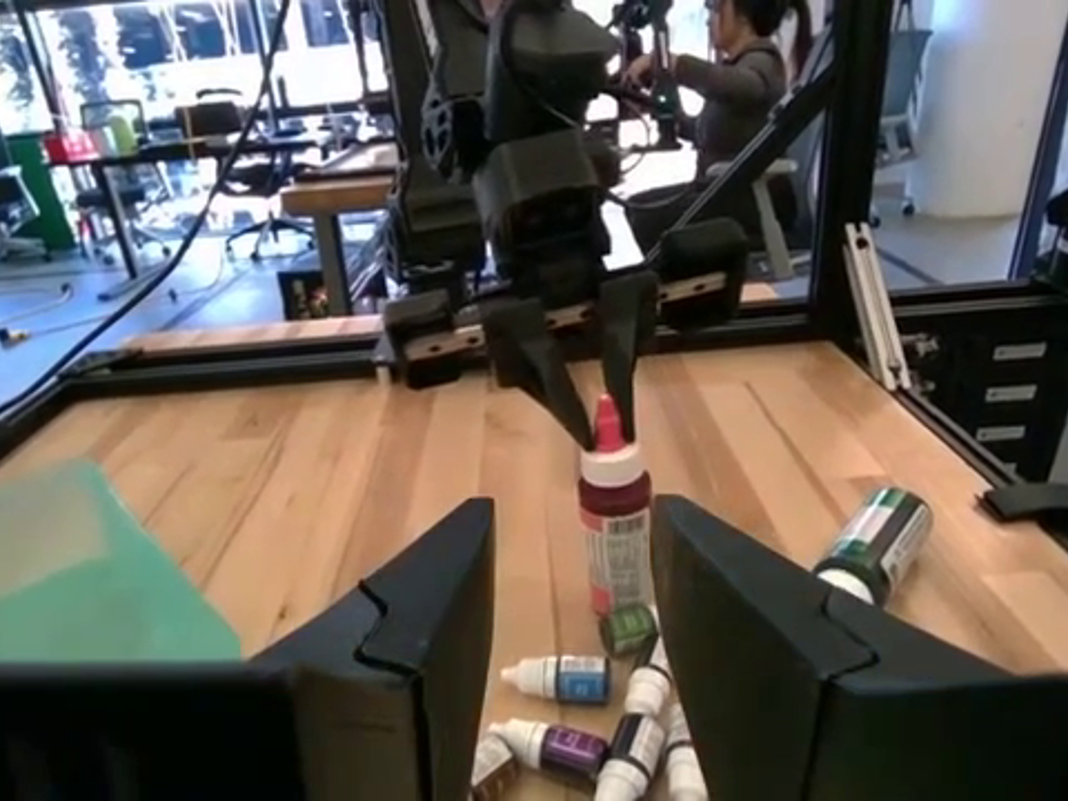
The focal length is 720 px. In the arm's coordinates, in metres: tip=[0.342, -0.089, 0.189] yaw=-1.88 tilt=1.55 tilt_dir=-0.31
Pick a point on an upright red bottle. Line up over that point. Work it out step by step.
Upright red bottle: pixel (612, 523)
Where the gripper would land: below the picture
Gap right in the picture ≈ 0.028 m
Gap up in the picture ≈ 0.193 m
Picture right, in the arm's axes = (cos(yaw), sin(yaw)) = (cos(-1.88), sin(-1.88)) = (-0.304, -0.953)
Picture up, in the arm's axes = (-sin(yaw), cos(yaw)) = (0.953, -0.304)
Move = gap right × picture right + gap up × picture up = 0.028 × (-0.304, -0.953) + 0.193 × (0.953, -0.304) = (0.175, -0.085) m
New position = tip + move = (0.342, -0.089) + (0.175, -0.085) = (0.517, -0.174) m
Distance to move = √(0.175² + (-0.085)²) = 0.195 m
Already lined up (within 0.02 m)? 0.195 ≥ 0.02, so no
